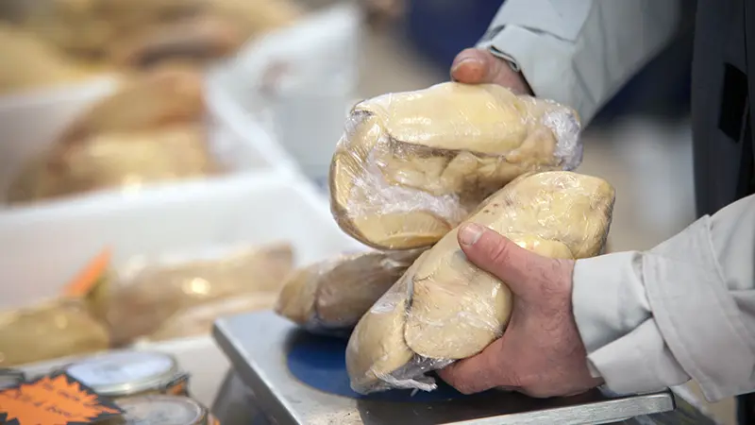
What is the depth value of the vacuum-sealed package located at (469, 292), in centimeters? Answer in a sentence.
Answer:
The estimated depth of the vacuum-sealed package located at (469, 292) from the camera is 84.8 cm.
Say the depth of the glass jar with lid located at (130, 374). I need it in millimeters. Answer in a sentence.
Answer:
From the viewpoint of this photo, the glass jar with lid located at (130, 374) is 1021 mm away.
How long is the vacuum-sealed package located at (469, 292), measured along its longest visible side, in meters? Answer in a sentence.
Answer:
End to end, the vacuum-sealed package located at (469, 292) spans about 0.189 m.
